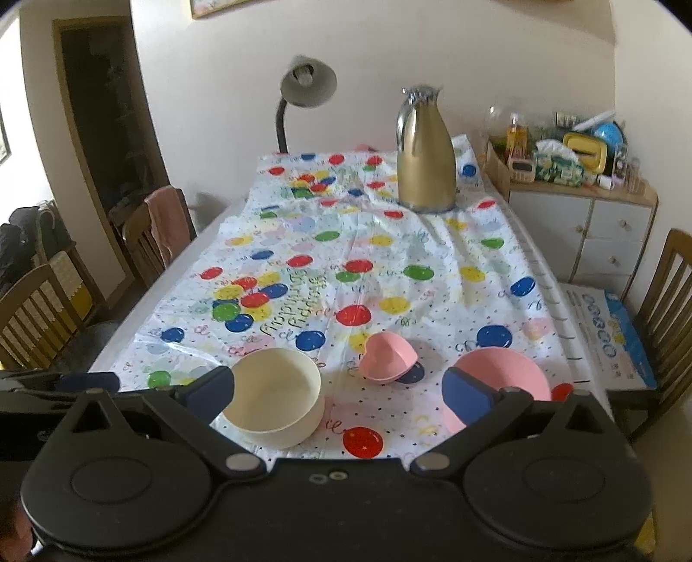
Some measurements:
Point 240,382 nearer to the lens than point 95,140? Yes.
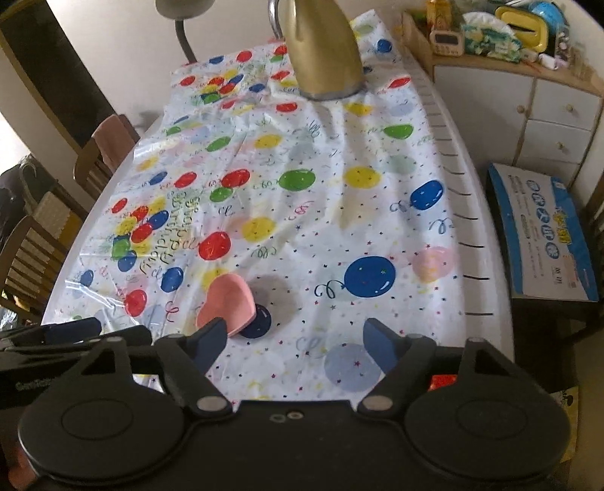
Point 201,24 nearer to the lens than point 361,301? No.
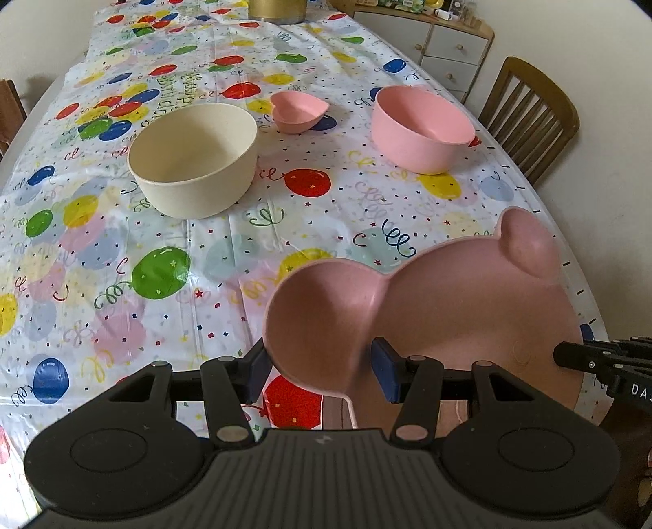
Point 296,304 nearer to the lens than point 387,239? Yes.
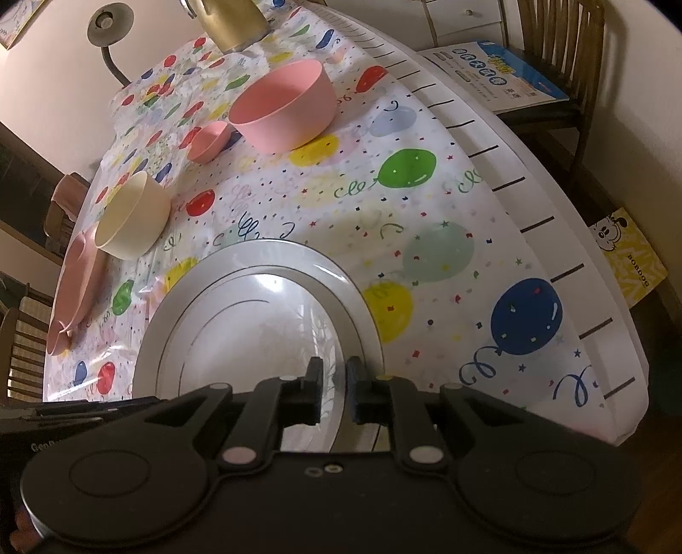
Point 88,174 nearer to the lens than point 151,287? No.
